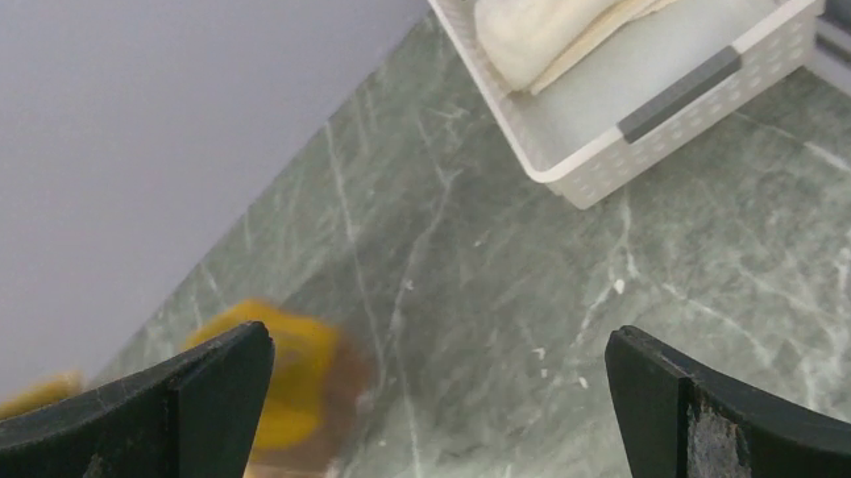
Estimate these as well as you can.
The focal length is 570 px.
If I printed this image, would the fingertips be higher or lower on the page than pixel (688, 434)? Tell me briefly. The fingertips are higher in the image.
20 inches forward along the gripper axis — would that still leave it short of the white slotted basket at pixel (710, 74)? no
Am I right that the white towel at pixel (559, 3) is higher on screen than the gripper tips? Yes.
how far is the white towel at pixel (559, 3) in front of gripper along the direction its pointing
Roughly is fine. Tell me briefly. That'd be 14 inches.
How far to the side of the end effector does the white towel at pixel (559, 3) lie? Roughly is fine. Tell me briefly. Close to 3 inches to the right.
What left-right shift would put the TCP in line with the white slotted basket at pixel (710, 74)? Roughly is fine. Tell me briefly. About 6 inches to the right, I think.
